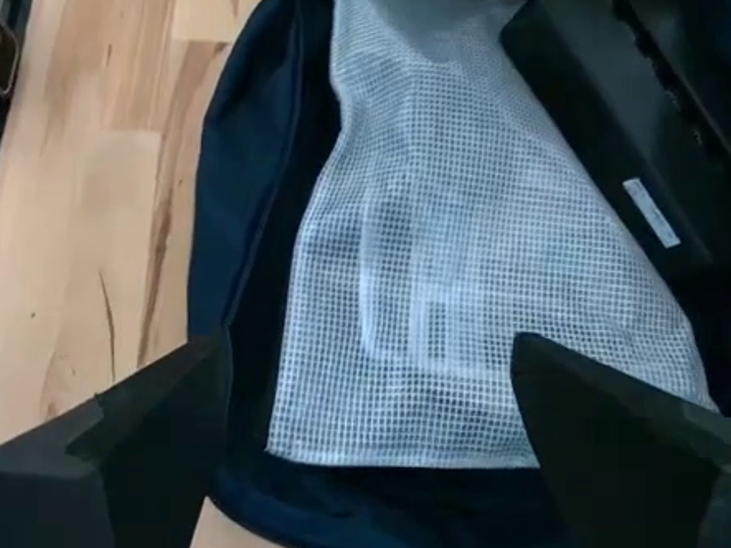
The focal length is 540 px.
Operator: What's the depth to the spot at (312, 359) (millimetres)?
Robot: I'd estimate 219 millimetres.
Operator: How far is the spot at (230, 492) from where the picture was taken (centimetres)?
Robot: 21.0 centimetres.
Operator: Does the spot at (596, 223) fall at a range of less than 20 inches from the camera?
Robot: Yes
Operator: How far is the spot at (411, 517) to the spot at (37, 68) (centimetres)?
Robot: About 34.8 centimetres.
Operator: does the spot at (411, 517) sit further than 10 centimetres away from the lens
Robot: Yes
